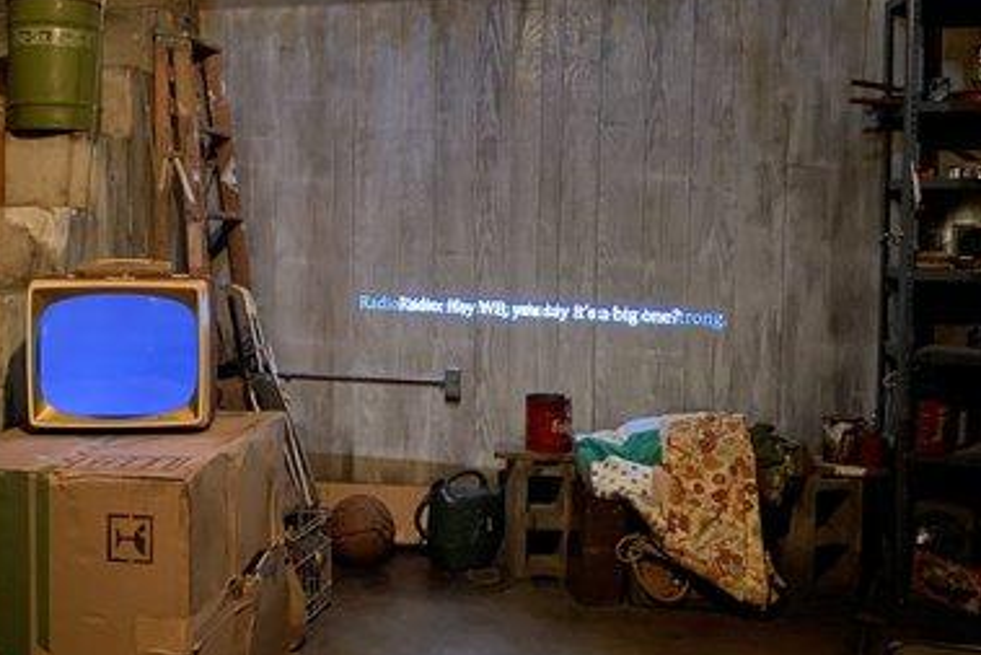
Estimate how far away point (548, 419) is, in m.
4.418
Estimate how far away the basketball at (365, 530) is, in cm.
446.1
